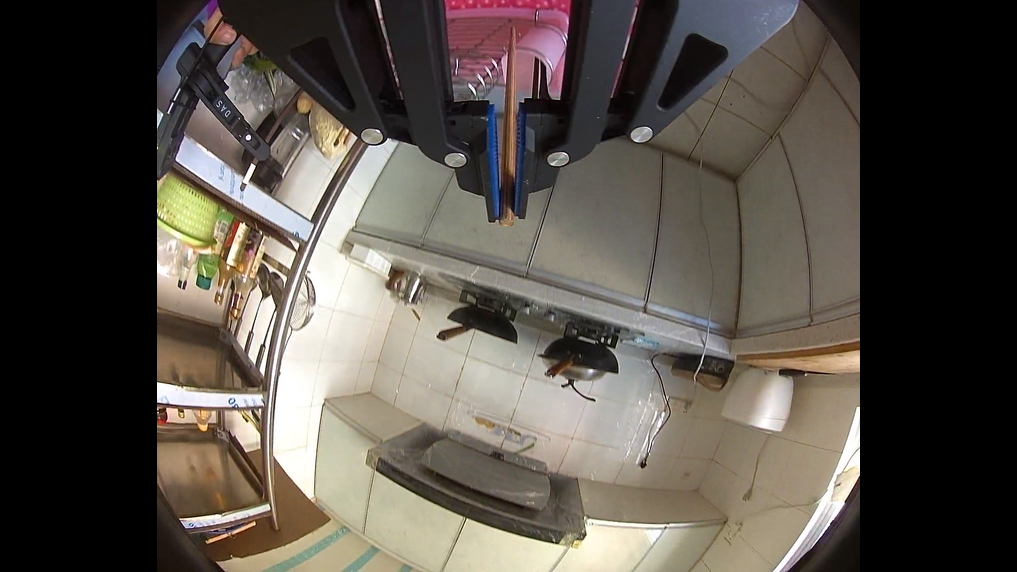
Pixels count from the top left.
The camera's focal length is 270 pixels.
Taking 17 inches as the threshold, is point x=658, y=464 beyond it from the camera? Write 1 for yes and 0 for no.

1

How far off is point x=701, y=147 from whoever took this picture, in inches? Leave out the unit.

30.9

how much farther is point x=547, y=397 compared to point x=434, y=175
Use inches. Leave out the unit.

9.8

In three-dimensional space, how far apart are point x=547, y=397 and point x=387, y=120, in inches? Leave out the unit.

53.5

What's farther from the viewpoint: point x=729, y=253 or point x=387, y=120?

point x=729, y=253

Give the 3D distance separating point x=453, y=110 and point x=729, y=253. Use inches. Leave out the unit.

41.8

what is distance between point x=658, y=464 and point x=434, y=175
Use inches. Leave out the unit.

70.2

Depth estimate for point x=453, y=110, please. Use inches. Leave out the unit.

2.6

